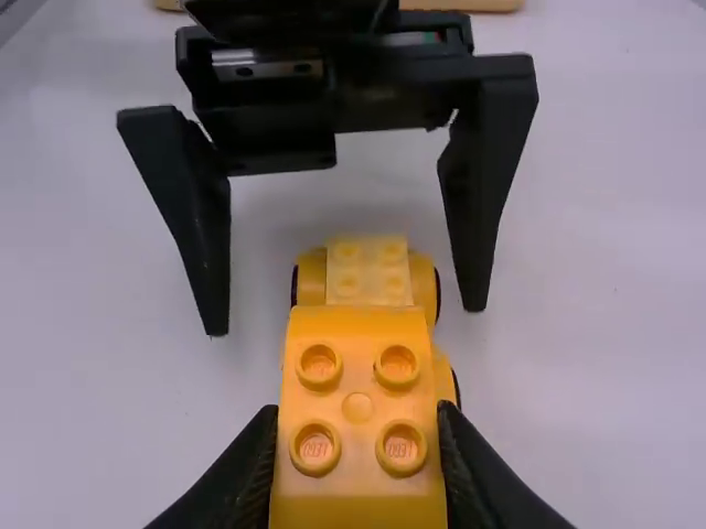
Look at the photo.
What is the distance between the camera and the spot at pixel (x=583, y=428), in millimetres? 167 millimetres
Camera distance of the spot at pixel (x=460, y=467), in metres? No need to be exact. 0.07 metres
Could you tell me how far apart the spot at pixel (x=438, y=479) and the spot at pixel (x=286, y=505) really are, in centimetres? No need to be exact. 3 centimetres
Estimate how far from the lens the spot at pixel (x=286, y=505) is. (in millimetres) 75 millimetres
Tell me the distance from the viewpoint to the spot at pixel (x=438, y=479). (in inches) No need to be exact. 3 inches
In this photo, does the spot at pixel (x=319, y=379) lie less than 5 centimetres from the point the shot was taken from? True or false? false
